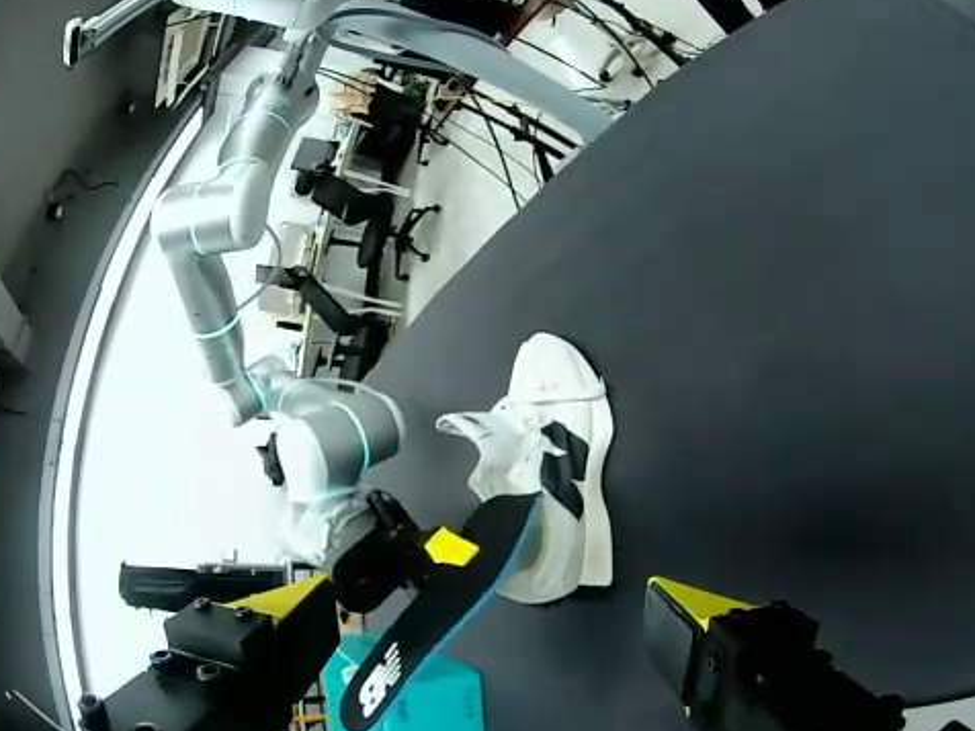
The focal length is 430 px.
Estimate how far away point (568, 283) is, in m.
0.517
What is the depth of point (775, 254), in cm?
29.0
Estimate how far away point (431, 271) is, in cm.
293.0
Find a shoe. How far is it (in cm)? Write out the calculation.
Location: (543, 441)
Edge pixels: (478, 495), (606, 447)
Apparent span = sqrt((606 - 478)^2 + (495 - 447)^2) = 137 px
Physical span ≈ 13.9 cm
Depth = focal length * physical span / apparent span = 430 * 13.9 / 137 = 43.6 cm
